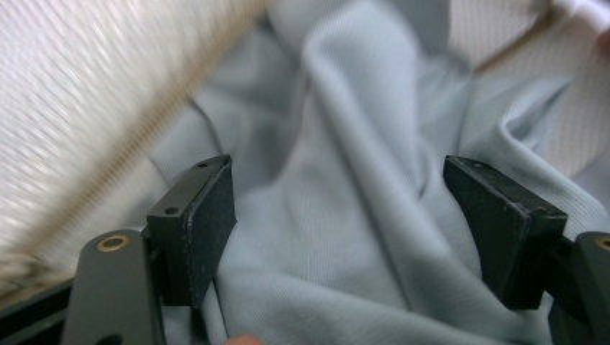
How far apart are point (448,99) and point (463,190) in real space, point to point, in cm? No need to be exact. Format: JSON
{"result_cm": 7}
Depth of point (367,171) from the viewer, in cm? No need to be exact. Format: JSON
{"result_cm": 10}
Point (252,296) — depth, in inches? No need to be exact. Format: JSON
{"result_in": 4}
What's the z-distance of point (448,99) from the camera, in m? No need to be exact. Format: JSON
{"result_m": 0.16}
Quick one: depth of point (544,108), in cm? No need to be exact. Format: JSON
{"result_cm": 14}
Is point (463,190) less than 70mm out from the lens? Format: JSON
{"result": false}
